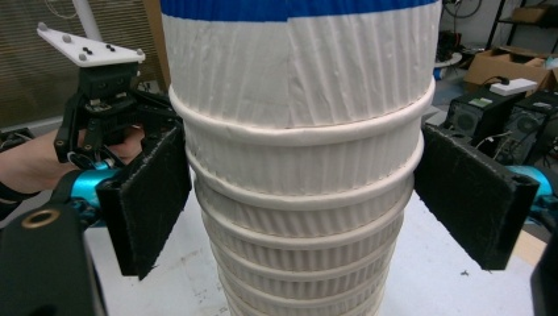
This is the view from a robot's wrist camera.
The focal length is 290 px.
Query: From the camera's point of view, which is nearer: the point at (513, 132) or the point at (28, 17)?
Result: The point at (513, 132)
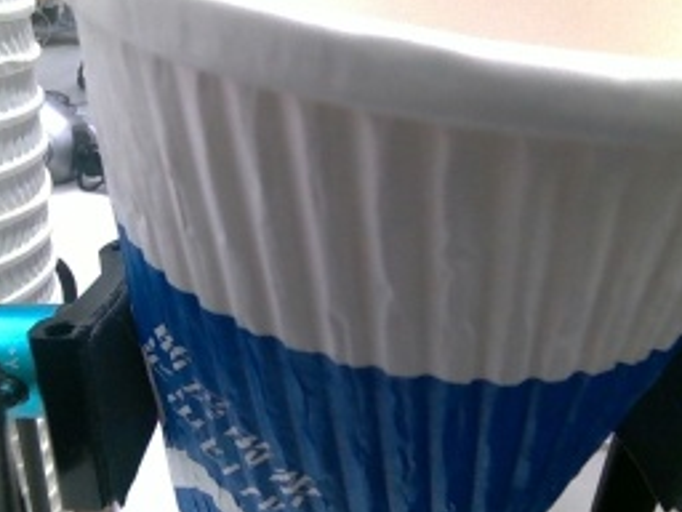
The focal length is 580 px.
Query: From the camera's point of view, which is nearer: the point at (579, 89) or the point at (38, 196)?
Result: The point at (579, 89)
